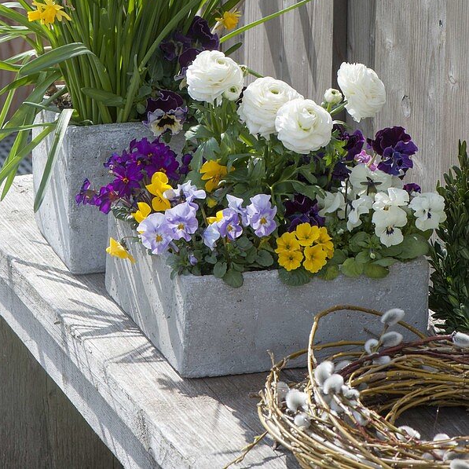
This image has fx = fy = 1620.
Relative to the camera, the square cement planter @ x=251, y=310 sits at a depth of 61.2 inches.
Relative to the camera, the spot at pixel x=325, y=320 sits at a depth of 61.9 inches.
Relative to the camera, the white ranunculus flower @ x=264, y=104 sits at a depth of 62.2 inches.
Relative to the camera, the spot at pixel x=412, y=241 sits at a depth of 62.3 inches.
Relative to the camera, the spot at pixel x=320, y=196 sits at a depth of 62.7 inches.
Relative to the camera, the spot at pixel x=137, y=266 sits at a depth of 64.7 inches.
